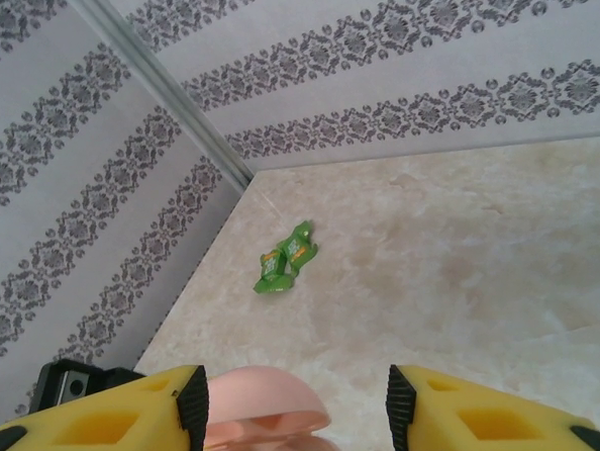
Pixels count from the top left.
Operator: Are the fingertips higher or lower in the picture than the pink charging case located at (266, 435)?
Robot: In the picture, the fingertips appear higher than the pink charging case located at (266, 435).
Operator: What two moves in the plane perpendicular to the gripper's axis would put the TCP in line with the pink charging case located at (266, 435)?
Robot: The sideways and vertical offset from the gripper's axis to the pink charging case located at (266, 435) is 10 millimetres to the left and 35 millimetres down.
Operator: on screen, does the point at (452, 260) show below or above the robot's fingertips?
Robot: In the picture, the point at (452, 260) is above the robot's fingertips.
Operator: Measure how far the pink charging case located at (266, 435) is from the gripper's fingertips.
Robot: The pink charging case sits 39 millimetres from the gripper's fingertips.
